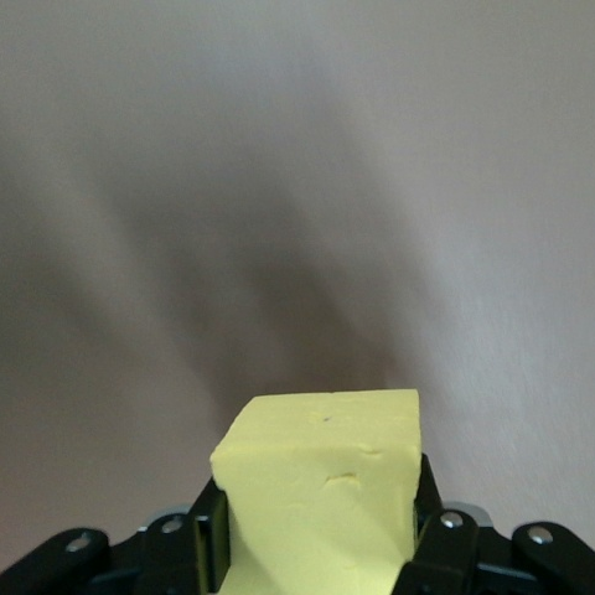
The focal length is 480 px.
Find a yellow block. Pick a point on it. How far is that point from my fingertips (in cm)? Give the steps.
Where the fingertips would meet: at (325, 474), depth: about 16.4 cm
Yellow block: at (317, 470), depth: about 13.2 cm
Ahead = object depth - fingertip depth = 13.2 - 16.4 = -3.2 cm
Right of the fingertips: about 0.0 cm
Down from the fingertips: about -1.3 cm
Distance = sqrt(ahead^2 + right^2 + down^2) = sqrt((-3.2)^2 + 0.0^2 + (-1.3)^2) = 3.5 cm
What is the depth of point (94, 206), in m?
0.22
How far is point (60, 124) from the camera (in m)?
0.22
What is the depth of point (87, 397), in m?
0.23
